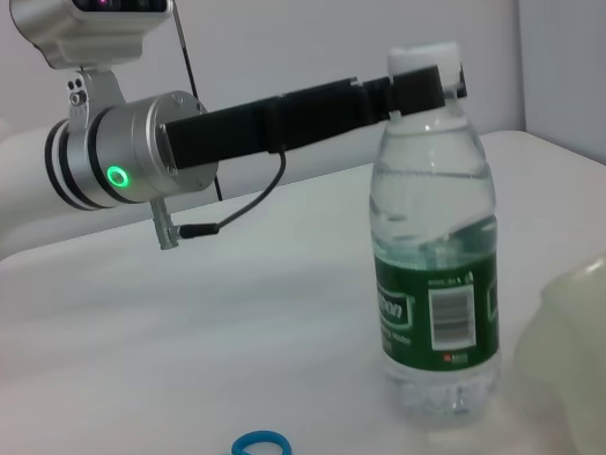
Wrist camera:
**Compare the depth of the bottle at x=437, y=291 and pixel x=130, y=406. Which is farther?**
pixel x=130, y=406

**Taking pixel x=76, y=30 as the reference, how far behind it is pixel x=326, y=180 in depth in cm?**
43.4 cm

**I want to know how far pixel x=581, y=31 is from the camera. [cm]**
68.0 cm

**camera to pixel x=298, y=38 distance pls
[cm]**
73.8 cm

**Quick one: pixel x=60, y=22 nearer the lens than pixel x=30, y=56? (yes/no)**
yes

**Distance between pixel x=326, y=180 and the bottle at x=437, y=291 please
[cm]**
46.7 cm

